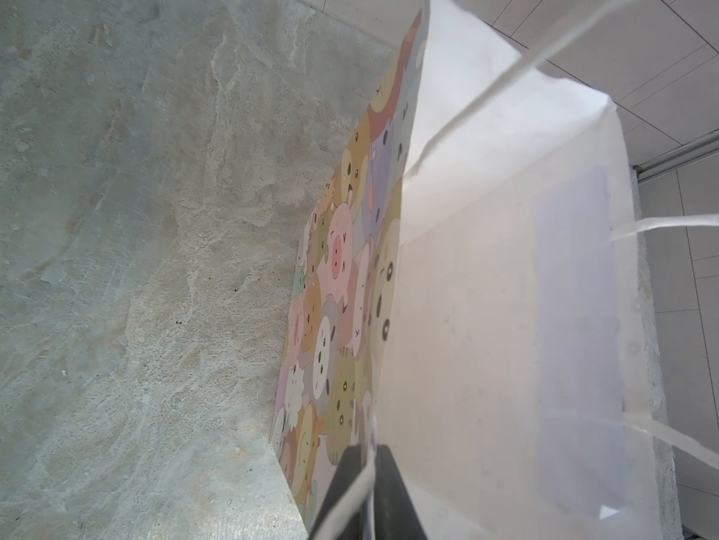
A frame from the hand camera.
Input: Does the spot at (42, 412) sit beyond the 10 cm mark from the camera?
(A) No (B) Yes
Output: B
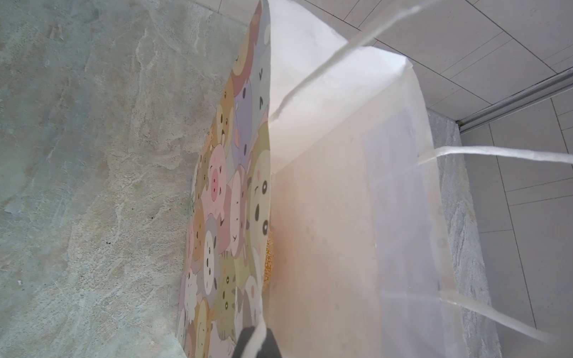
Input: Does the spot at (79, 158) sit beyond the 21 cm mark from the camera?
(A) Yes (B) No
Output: A
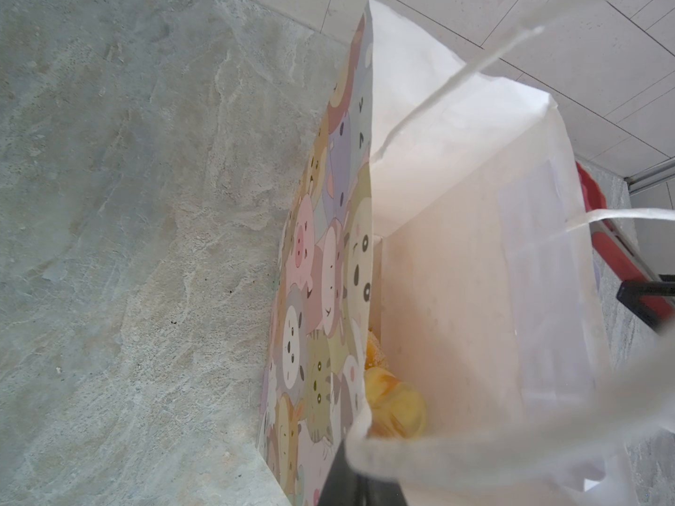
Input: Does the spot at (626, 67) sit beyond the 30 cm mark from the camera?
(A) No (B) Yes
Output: B
